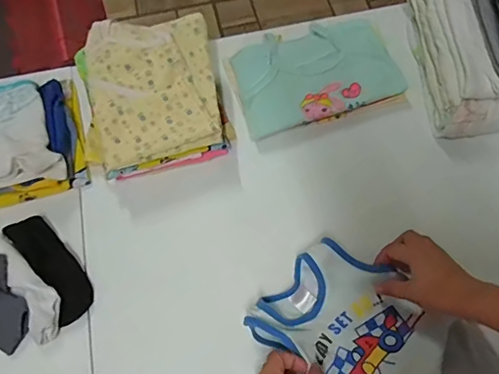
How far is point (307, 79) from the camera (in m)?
0.654
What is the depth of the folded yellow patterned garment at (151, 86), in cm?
58.7
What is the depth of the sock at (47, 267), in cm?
56.1
